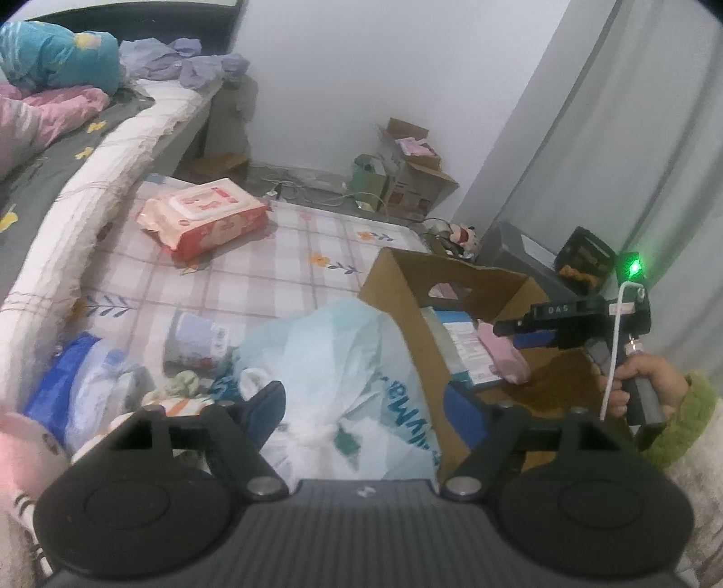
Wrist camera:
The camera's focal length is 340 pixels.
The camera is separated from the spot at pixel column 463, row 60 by 155 cm.
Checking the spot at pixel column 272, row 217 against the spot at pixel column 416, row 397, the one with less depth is the spot at pixel column 416, row 397.
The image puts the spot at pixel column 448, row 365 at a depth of 43 cm.
